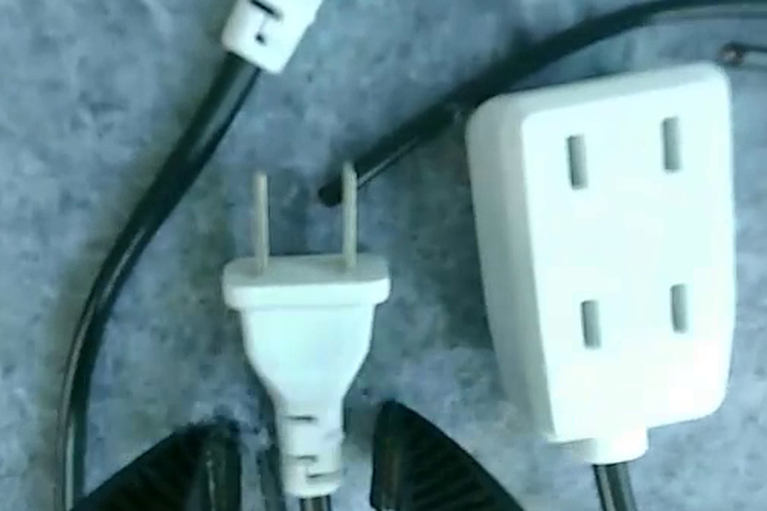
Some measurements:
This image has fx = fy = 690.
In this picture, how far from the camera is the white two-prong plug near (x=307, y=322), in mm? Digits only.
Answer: 100
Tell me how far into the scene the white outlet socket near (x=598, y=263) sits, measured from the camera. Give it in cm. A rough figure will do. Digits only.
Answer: 9
